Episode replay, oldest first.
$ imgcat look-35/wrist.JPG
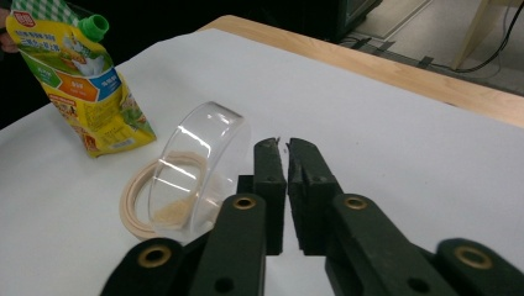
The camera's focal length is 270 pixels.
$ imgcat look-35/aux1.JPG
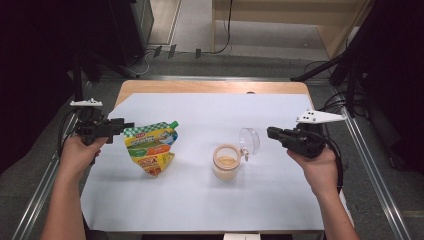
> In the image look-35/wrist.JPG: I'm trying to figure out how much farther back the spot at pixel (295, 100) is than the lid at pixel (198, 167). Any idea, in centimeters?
Depth difference is 28.2 centimeters.
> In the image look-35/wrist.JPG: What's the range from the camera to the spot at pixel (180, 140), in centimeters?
Somewhere near 11.9 centimeters.
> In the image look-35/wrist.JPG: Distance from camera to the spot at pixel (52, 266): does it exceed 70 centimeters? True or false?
false
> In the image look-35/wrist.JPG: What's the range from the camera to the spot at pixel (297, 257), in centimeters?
I'd estimate 25.4 centimeters.
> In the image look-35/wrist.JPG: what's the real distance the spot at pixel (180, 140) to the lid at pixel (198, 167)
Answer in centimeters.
Close to 1.5 centimeters.
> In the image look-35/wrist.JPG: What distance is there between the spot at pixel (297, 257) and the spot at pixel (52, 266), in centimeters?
I'd say 26.1 centimeters.
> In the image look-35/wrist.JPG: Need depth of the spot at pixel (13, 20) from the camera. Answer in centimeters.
28.1 centimeters, roughly.
